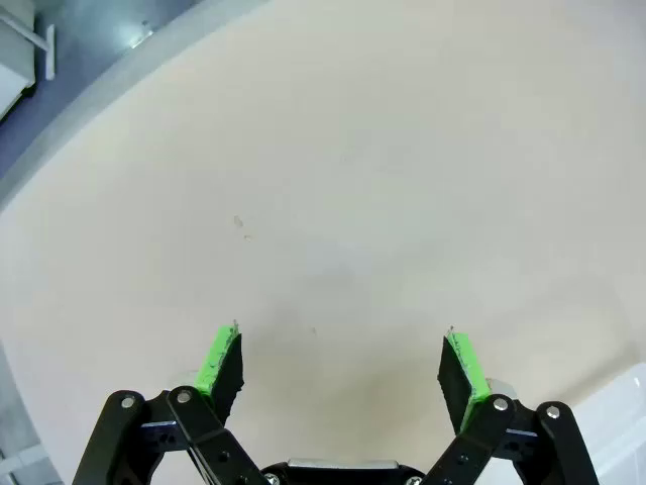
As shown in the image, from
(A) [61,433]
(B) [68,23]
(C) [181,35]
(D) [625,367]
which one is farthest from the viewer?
(B) [68,23]

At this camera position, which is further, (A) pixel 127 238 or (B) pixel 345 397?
(A) pixel 127 238

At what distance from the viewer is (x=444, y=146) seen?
241mm

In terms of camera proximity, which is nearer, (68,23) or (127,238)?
(127,238)

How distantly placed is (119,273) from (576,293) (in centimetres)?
35.2

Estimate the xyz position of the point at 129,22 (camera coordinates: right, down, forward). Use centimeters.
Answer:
(-97.5, -113.5, 141.7)

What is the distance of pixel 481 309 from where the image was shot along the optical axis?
0.226 meters

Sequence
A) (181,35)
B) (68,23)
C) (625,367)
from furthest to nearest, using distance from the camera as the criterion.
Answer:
(68,23), (181,35), (625,367)

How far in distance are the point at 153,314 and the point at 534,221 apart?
0.289 meters

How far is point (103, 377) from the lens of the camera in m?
0.262

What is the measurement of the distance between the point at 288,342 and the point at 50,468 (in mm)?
326

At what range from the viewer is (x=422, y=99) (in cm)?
24.6

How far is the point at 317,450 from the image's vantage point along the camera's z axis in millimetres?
232

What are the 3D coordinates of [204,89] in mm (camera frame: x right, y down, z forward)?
(-98, -131, 273)

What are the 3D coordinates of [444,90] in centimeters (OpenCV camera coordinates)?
(9.0, -11.7, 24.5)

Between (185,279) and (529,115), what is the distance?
287 millimetres

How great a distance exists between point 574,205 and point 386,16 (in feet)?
0.688

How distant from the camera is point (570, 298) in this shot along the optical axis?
0.712ft

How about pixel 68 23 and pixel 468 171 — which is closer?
pixel 468 171

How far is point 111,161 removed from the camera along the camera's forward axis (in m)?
0.281

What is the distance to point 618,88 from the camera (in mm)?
222

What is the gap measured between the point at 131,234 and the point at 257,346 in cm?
13.7

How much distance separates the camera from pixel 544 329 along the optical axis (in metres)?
0.218
